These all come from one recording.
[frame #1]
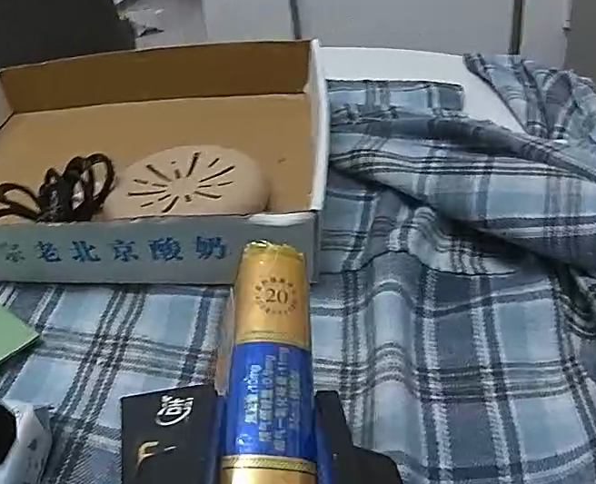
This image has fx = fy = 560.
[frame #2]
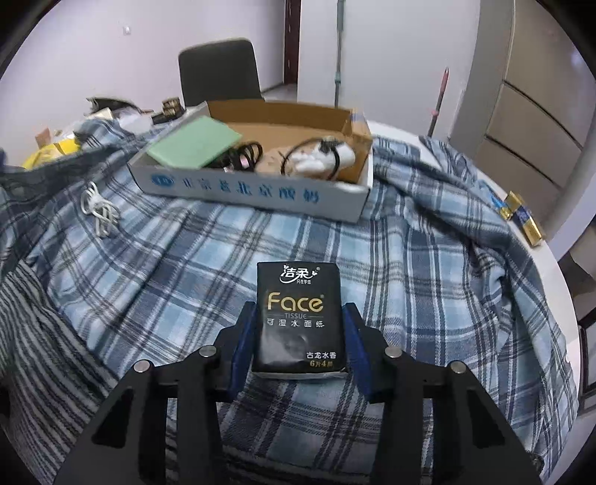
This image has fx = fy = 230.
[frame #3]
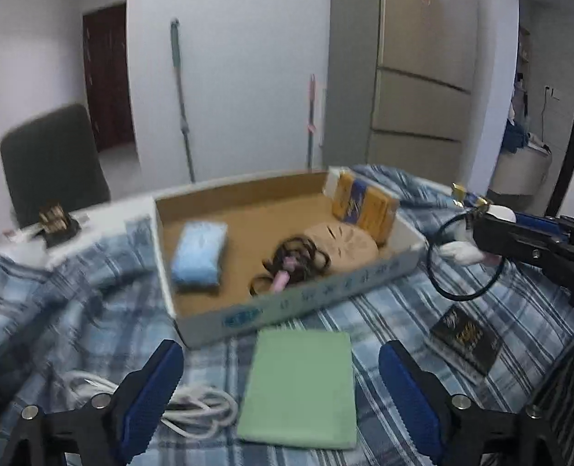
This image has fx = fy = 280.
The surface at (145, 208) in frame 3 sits 38.4 centimeters from the camera.
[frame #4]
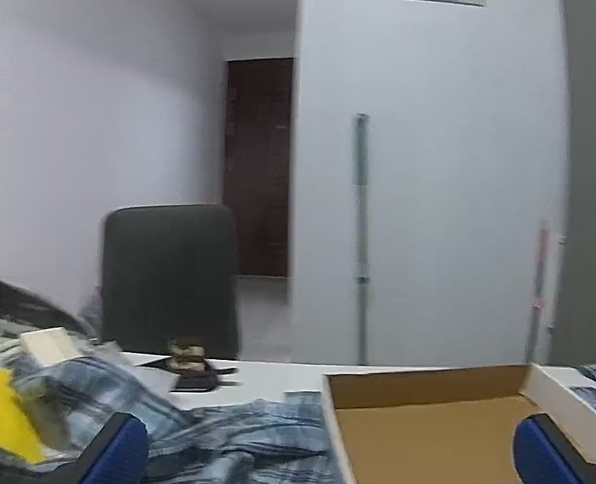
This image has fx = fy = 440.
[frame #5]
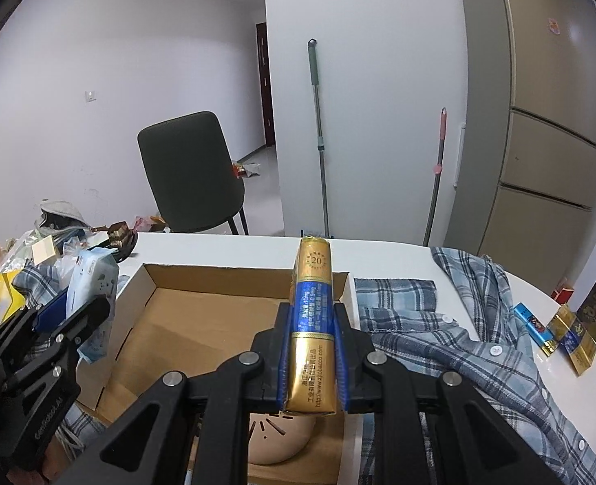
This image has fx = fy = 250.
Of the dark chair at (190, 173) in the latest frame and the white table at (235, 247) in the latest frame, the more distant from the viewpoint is the dark chair.
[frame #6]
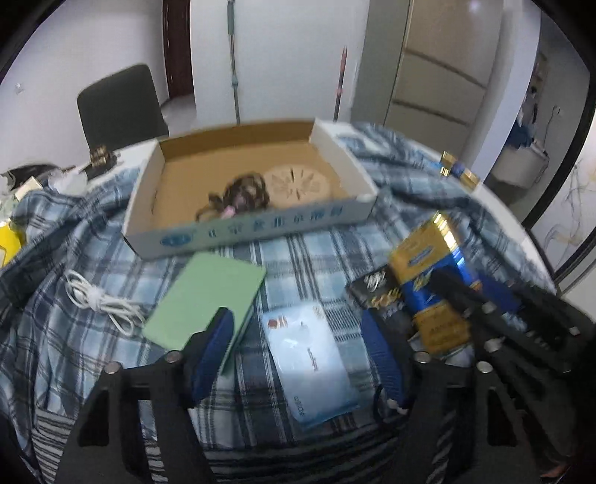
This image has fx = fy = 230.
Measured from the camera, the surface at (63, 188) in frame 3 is 76.4 centimeters away.
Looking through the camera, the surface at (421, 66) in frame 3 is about 86.6 centimeters away.
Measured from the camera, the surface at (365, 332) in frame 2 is 9.3 centimeters away.
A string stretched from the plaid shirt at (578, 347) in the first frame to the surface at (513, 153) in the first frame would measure 10.8 centimeters.
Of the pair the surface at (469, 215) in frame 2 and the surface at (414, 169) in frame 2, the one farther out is the surface at (414, 169) in frame 2.
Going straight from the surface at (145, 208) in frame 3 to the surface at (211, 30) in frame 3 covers 111.3 centimeters.
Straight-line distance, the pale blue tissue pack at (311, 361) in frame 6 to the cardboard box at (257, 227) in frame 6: 12.1 centimeters.
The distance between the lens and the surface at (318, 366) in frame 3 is 17.8 centimeters.
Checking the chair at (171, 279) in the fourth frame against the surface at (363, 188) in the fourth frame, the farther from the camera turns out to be the surface at (363, 188) in the fourth frame.
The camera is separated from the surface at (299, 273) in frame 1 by 13.0 centimeters.
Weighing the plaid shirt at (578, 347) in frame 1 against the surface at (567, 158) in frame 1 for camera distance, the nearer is the plaid shirt at (578, 347) in frame 1.
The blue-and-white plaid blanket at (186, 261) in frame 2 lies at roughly 16.3 centimeters from the camera.
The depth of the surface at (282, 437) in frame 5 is 13.2 centimeters.
